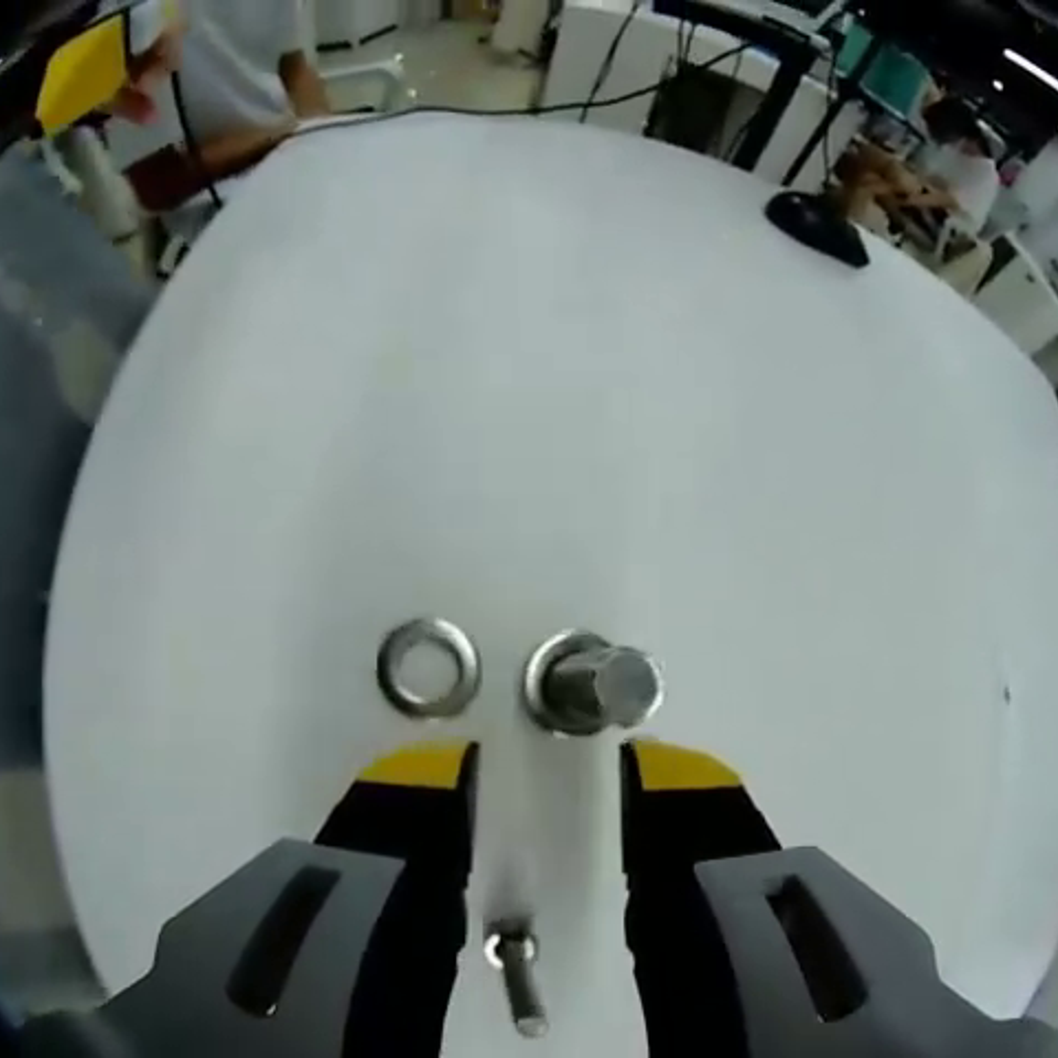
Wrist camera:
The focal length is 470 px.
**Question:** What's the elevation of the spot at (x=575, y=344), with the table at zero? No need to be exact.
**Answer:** around 0 centimeters

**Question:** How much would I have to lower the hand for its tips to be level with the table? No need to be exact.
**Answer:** around 3 centimeters

